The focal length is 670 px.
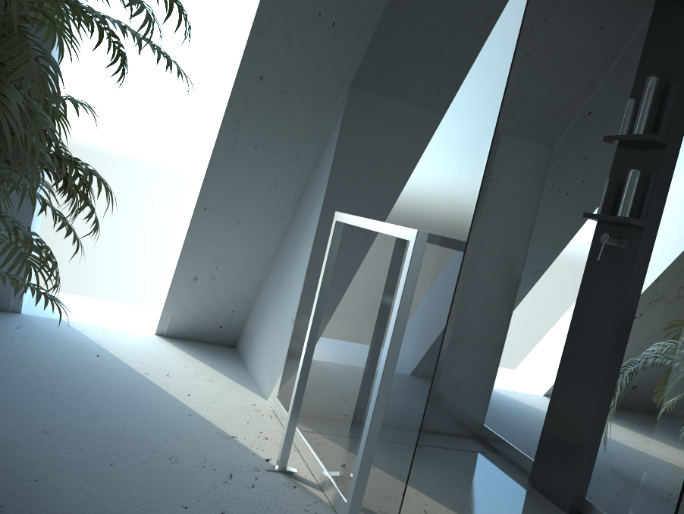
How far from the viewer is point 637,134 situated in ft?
7.87

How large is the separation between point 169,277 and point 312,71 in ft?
4.60

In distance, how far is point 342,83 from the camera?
270 centimetres

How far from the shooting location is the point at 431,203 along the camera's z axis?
5.93ft

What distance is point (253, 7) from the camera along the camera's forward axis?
2.54m

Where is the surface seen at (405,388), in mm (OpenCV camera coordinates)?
(163, 338, 1731)

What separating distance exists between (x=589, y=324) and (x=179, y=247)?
75.7 inches

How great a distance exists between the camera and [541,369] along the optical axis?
2.81 meters

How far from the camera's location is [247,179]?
2970 millimetres

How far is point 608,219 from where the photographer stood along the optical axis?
2.43 m

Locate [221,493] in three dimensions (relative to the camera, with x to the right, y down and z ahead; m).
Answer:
(-0.35, 0.68, 1.92)

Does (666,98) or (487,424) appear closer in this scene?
(666,98)

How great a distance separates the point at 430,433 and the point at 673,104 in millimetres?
1668

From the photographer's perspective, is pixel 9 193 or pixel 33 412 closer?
pixel 9 193

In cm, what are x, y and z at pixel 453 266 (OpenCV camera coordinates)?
(27, 2, 163)

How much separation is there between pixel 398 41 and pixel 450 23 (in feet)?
1.28

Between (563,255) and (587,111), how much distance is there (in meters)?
0.62

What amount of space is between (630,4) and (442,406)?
6.00ft

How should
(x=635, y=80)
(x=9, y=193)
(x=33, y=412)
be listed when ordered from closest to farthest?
(x=9, y=193), (x=33, y=412), (x=635, y=80)

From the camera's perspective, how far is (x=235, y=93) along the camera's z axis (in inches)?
105

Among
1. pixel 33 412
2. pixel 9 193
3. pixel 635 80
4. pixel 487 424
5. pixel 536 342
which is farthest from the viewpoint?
pixel 487 424

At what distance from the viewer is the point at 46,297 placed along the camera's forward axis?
193 centimetres

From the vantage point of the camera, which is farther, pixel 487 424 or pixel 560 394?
pixel 487 424
